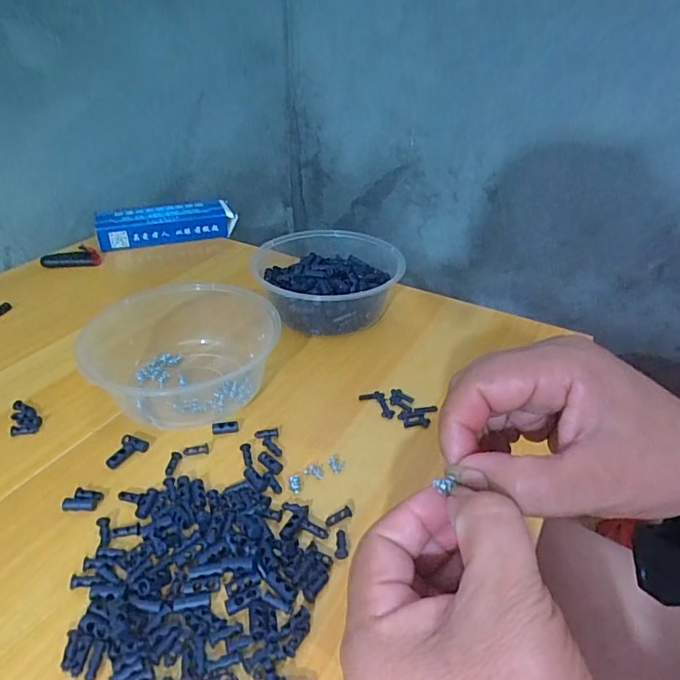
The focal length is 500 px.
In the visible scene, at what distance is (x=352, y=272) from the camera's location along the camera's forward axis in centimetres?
47.4

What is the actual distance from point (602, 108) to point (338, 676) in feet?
2.615

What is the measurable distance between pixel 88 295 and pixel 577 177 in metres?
0.711

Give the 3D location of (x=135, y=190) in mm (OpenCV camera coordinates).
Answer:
(-273, -199, 674)

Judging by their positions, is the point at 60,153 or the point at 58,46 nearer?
the point at 58,46

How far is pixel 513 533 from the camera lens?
167mm

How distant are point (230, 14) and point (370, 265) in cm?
34.6

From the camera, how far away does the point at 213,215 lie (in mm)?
628

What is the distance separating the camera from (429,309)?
50.9 centimetres

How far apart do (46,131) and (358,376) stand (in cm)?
43.8

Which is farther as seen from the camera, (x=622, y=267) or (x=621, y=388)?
(x=622, y=267)

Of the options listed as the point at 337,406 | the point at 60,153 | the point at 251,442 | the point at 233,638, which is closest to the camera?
the point at 233,638

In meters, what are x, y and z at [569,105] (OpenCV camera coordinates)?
(0.342, -0.350, 0.755)

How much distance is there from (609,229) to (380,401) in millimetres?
608

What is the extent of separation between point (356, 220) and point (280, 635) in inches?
31.12

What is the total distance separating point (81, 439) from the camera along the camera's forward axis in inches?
13.84

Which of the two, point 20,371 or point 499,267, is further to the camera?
point 499,267

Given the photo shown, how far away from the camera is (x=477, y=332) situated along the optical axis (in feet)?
1.580

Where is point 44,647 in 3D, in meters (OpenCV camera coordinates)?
(-0.142, 0.148, 0.243)

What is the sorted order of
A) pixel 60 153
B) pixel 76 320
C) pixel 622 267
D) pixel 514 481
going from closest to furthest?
1. pixel 514 481
2. pixel 76 320
3. pixel 60 153
4. pixel 622 267

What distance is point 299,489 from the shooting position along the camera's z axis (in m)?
0.322

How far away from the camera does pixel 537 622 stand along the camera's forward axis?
0.489ft

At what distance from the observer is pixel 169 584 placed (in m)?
0.266
